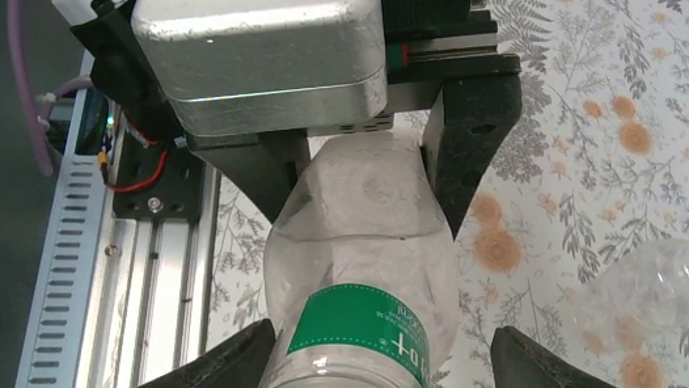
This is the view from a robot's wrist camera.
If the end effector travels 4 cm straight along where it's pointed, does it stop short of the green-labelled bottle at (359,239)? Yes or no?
No.
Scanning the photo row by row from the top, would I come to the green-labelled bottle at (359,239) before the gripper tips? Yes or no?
Yes.
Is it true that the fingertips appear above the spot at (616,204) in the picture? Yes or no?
No.
